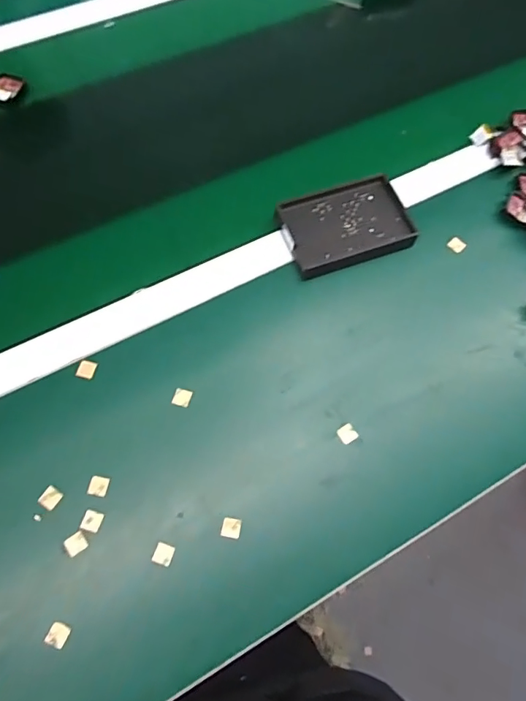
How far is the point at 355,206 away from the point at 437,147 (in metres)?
0.161

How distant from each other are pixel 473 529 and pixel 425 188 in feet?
2.975

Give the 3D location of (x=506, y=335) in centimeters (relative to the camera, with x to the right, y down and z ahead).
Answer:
(26.0, -1.7, 51.6)

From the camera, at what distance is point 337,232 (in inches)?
20.70

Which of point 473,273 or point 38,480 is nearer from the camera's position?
point 38,480

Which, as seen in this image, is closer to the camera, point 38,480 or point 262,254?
point 38,480

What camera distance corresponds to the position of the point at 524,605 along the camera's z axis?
1.095m

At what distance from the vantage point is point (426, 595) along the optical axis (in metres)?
1.148

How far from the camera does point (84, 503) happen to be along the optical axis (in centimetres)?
42.8

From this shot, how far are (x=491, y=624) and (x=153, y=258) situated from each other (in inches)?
44.12

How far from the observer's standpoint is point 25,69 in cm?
66.1

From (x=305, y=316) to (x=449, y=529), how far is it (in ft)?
2.974

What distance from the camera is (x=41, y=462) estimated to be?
0.440 meters

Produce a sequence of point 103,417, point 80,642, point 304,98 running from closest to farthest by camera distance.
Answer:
point 80,642 < point 103,417 < point 304,98

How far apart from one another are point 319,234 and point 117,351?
247 millimetres

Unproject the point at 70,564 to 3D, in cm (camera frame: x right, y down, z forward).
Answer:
(-16.4, 18.2, 41.2)

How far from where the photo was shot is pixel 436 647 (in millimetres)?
1123

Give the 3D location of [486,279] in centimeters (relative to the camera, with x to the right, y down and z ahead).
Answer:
(24.9, -7.9, 53.6)

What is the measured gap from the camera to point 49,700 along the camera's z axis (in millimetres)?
378

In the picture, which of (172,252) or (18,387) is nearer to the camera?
(18,387)

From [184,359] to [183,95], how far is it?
12.65 inches

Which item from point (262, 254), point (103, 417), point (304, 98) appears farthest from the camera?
point (304, 98)

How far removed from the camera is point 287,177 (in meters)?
0.577
